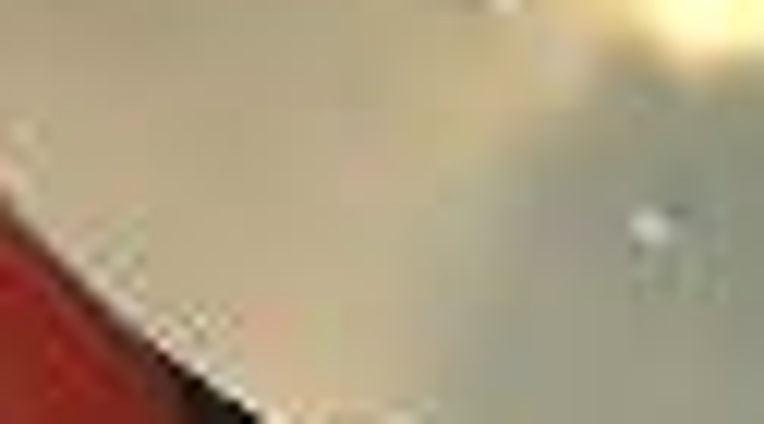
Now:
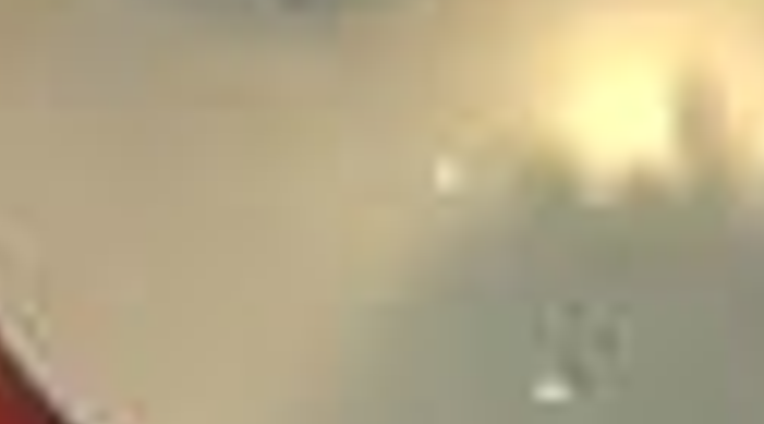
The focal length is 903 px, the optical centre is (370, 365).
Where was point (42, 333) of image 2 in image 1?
[92, 239]
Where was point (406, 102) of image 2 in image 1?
out of view
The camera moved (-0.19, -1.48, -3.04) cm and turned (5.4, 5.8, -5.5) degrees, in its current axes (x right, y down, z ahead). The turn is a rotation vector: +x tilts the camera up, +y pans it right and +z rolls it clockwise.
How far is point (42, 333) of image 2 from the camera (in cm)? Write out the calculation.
Same point in image 1: (92, 239)
Lens distortion: too large to triangulate
Estimated depth: about 34.4 cm
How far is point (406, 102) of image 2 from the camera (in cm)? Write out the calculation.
Same point in image 1: out of view, so can't triangulate
Estimated depth: about 30.6 cm
